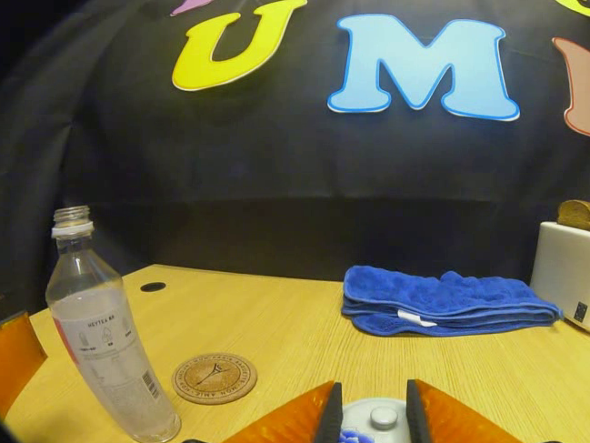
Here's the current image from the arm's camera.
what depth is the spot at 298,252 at 24.6 in.
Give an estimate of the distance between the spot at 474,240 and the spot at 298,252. 14.5 in.
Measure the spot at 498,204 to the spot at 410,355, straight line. 15.3 in.
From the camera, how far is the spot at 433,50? 16.9 in.
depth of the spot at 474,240 19.5 in.
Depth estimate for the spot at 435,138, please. 19.0 in.
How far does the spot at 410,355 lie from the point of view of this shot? 11.3 in.
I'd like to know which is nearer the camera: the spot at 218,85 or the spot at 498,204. The spot at 498,204.
